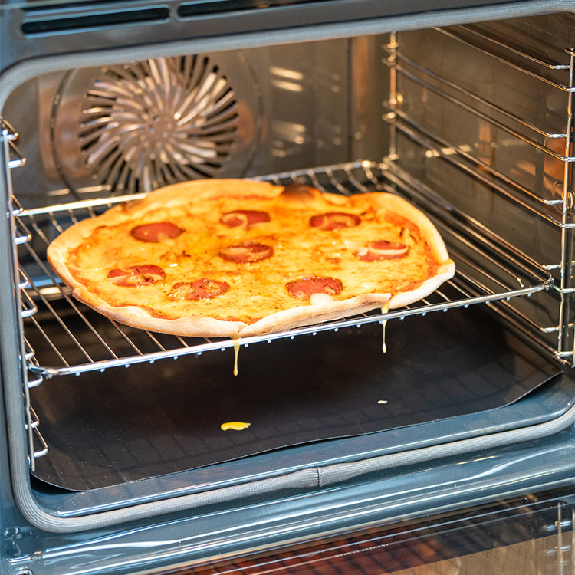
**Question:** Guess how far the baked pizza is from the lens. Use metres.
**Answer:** 1.29 meters

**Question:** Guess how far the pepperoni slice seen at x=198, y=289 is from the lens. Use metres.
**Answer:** 1.23 meters

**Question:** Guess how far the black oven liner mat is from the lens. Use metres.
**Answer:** 1.22 meters

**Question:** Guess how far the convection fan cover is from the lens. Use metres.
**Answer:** 1.37 meters

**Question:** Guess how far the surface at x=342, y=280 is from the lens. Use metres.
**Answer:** 1.25 meters

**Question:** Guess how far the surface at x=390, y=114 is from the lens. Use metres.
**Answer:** 1.44 meters

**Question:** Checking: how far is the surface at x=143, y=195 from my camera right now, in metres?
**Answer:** 1.39 meters

